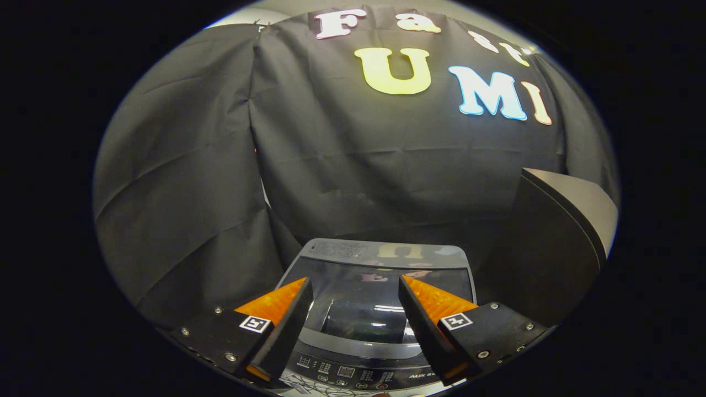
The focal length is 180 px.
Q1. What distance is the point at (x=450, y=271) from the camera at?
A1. 29.8 cm

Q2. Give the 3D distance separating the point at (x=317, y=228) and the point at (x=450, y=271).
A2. 63.2 cm

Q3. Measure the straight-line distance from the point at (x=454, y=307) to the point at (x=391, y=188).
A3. 68.1 cm

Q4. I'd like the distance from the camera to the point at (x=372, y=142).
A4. 66.8 cm

